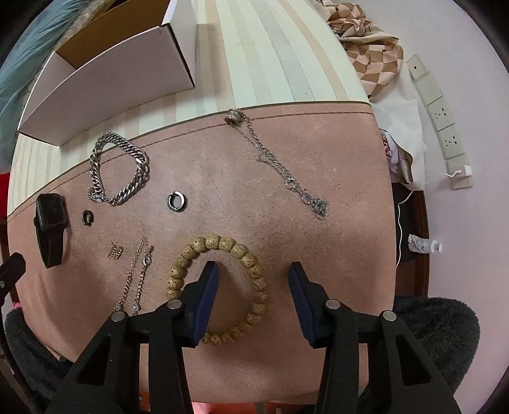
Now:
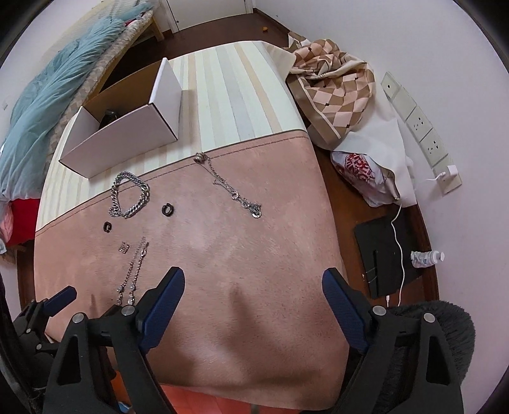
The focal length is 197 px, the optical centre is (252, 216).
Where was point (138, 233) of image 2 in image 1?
[135, 230]
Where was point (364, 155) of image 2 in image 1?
[384, 131]
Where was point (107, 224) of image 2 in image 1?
[86, 213]
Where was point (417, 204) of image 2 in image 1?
[423, 190]
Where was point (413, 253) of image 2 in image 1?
[410, 236]
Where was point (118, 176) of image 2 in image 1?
[100, 140]
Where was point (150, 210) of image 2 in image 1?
[151, 195]
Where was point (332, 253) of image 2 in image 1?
[393, 266]
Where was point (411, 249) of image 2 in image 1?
[409, 232]
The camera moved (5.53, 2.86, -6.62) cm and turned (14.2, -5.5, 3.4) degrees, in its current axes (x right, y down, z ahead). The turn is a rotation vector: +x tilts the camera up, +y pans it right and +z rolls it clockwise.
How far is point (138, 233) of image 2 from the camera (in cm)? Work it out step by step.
Match in image 1: (135, 230)
Lens distortion: too large to triangulate
Depth ≈ 19.4 cm
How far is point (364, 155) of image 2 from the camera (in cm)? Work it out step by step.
Match in image 1: (384, 131)
Lens distortion: too large to triangulate
Depth ≈ 45.8 cm
